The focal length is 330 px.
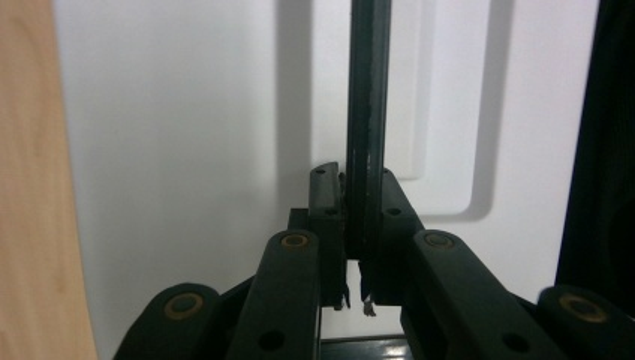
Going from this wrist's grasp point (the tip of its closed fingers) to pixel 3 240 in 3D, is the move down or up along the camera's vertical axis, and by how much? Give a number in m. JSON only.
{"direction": "down", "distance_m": 0.042}

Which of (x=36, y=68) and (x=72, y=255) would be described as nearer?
(x=36, y=68)

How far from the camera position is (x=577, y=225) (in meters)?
0.30

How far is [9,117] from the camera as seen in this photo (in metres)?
0.25

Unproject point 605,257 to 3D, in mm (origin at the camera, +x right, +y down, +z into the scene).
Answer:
(264, 70, 296)

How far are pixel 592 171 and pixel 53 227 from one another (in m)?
0.46

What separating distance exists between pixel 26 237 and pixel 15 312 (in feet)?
0.23

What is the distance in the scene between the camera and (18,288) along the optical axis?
27.4 cm

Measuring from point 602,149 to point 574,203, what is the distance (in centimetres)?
5.3

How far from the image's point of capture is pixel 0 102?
9.65 inches

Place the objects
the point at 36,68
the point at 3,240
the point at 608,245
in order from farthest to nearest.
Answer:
the point at 608,245 > the point at 3,240 > the point at 36,68

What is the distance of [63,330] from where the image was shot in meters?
0.29

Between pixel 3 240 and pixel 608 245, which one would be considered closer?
pixel 3 240

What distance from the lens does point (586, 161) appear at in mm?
286

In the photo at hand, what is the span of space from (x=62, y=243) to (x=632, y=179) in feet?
1.57

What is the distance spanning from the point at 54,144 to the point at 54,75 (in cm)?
5.3

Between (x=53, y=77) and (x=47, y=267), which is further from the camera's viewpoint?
(x=47, y=267)

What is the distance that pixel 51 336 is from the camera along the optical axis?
0.29m

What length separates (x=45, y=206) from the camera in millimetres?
263

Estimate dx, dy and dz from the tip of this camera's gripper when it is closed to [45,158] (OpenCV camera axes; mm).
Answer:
(-225, -25, 142)

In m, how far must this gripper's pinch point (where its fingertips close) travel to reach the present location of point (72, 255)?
0.28

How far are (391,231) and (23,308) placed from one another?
1.157 feet

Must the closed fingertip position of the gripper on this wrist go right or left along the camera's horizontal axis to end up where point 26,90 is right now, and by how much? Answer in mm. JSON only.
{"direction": "left", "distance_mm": 231}

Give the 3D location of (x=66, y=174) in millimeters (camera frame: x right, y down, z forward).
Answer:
(-202, -5, 260)

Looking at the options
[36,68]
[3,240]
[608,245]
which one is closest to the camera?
[36,68]

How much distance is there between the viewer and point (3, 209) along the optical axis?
0.855 feet

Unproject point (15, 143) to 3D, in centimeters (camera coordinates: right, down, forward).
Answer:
(-23.5, -2.9, 25.2)
